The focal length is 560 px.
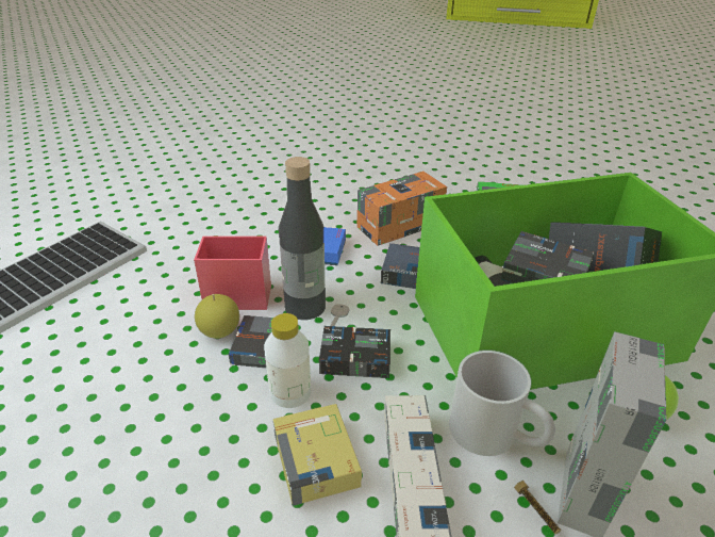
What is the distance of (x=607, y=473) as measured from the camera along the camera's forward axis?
49.6cm

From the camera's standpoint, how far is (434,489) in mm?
545

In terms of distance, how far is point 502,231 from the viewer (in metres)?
0.792

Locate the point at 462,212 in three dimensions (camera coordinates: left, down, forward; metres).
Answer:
(-0.139, -0.075, 0.755)

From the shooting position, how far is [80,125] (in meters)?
1.345

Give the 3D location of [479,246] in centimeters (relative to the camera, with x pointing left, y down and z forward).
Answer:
(-17.1, -3.1, 79.8)

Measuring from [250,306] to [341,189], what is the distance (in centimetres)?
38.3

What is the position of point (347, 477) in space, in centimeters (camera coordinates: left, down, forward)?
(1.1, 21.2, 56.6)

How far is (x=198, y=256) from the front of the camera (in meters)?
0.764

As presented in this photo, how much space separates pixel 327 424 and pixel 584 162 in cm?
87.3

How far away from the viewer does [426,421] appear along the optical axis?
61.0 centimetres

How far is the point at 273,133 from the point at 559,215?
0.741 meters

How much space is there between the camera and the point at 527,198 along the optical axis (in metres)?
0.768

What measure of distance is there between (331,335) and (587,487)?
34.0cm

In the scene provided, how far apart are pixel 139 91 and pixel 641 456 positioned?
59.48 inches

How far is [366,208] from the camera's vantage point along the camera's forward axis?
0.933m

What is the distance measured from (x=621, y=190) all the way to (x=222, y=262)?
564mm

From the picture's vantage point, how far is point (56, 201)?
1047mm

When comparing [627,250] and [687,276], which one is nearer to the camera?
[687,276]
